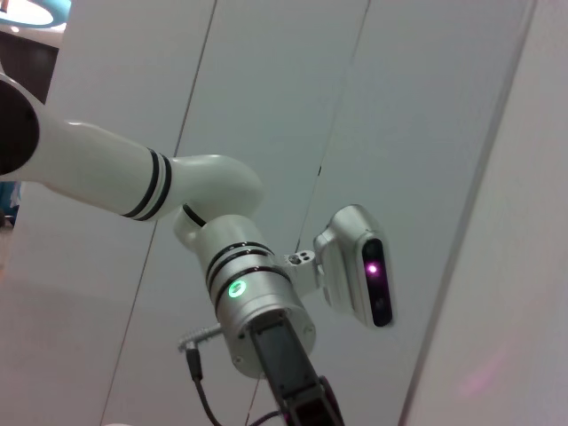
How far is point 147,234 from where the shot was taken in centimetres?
146.8

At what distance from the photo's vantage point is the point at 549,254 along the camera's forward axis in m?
0.92

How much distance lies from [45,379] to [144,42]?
96.9 centimetres

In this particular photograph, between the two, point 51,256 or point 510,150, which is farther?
point 51,256

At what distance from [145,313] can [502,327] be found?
924 millimetres

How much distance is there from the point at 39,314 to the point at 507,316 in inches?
47.74

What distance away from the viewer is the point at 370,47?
1370 mm

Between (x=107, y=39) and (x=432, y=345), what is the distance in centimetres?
116.1

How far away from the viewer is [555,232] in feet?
3.05

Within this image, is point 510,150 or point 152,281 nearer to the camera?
point 510,150

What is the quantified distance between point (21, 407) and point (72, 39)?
3.386 feet

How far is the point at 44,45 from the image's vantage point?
4.31 meters

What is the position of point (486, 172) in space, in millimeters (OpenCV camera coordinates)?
(483, -106, 1329)

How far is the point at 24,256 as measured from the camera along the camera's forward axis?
150.5cm

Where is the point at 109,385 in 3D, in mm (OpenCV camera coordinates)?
(-499, 471, 1499)

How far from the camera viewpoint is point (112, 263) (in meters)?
1.48

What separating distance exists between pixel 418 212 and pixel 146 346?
0.82 metres

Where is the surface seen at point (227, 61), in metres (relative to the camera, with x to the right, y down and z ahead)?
(-0.164, -0.405, 1.417)

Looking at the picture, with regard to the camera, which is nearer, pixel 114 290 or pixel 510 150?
pixel 510 150

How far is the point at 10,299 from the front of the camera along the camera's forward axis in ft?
4.97

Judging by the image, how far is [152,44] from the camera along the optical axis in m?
1.43
